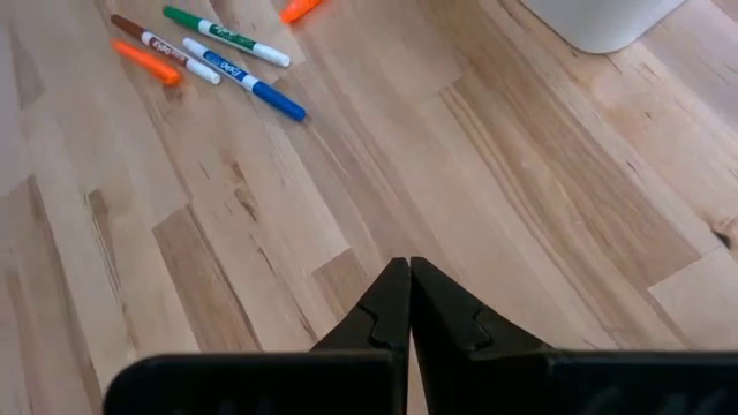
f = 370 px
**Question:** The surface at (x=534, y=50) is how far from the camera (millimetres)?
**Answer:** around 242 millimetres

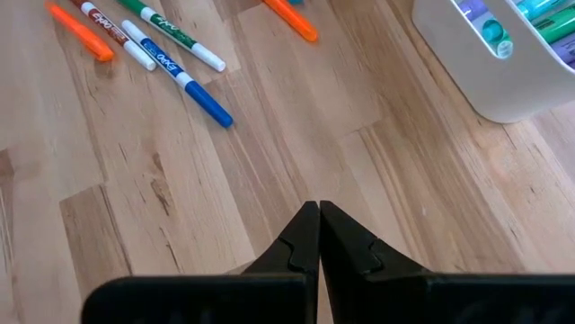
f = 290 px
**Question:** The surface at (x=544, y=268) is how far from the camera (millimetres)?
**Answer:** around 188 millimetres

